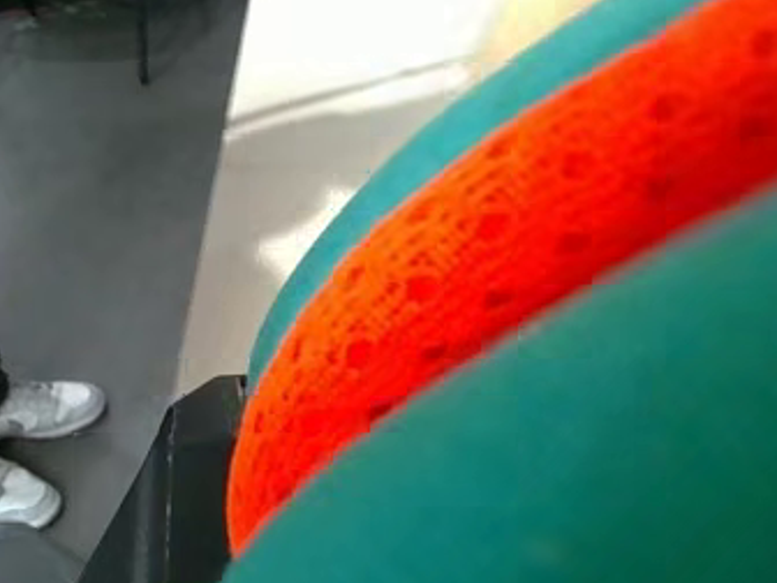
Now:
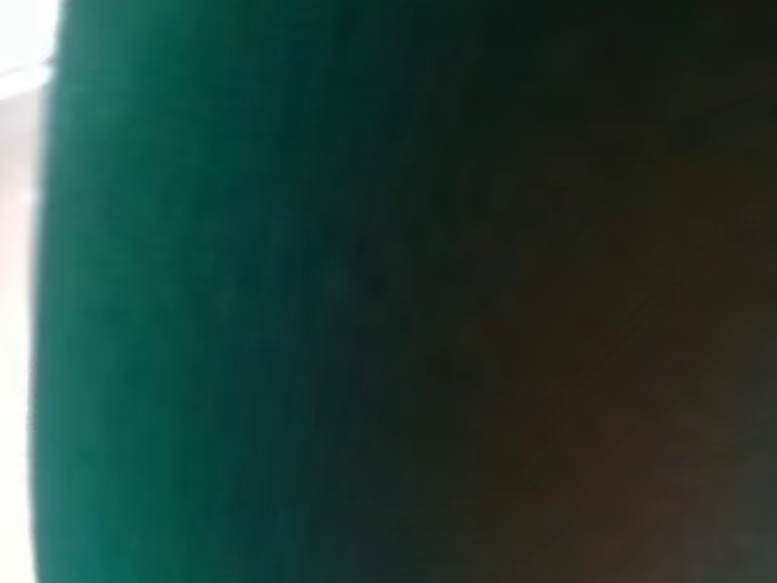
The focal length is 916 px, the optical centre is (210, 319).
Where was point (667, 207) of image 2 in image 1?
out of view
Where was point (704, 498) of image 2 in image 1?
out of view
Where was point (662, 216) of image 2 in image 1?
out of view
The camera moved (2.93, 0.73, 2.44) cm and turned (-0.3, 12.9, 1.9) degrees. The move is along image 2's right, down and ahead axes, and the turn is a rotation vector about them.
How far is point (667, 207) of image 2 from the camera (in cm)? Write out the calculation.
Same point in image 1: out of view, so can't triangulate
Depth by eye ≈ 6.1 cm
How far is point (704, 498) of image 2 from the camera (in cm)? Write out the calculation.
Same point in image 1: out of view, so can't triangulate
Depth by eye ≈ 6.8 cm
